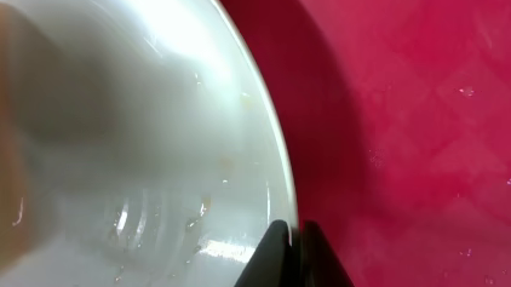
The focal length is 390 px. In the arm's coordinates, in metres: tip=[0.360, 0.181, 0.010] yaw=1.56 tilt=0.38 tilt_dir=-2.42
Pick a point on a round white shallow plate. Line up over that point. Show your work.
Round white shallow plate: at (156, 155)
Going straight down, the gripper lands at: (308, 212)
Gap right in the picture ≈ -0.045 m
Gap up in the picture ≈ 0.013 m
Picture right, in the arm's axes = (cos(yaw), sin(yaw)) = (cos(1.56), sin(1.56)) = (0.011, 1.000)
Picture up, in the arm's axes = (-sin(yaw), cos(yaw)) = (-1.000, 0.011)
Move = gap right · picture right + gap up · picture up = -0.045 · (0.011, 1.000) + 0.013 · (-1.000, 0.011) = (-0.013, -0.045) m
Goal = tip + move = (0.360, 0.181) + (-0.013, -0.045) = (0.347, 0.136) m
Length of the move = √((-0.013)² + (-0.045)²) = 0.047 m
Lined up before the move (within 0.02 m)? 0.047 ≥ 0.02, so no
